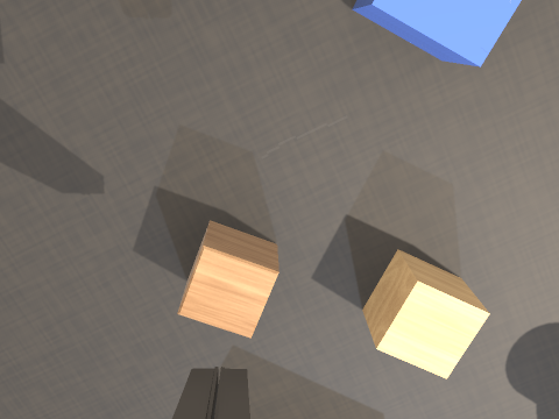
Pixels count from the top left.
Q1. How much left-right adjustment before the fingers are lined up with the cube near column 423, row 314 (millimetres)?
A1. 59 mm to the right

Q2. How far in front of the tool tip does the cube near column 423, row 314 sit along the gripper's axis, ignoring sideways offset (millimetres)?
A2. 36 mm

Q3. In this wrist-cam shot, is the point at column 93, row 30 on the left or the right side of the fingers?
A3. left

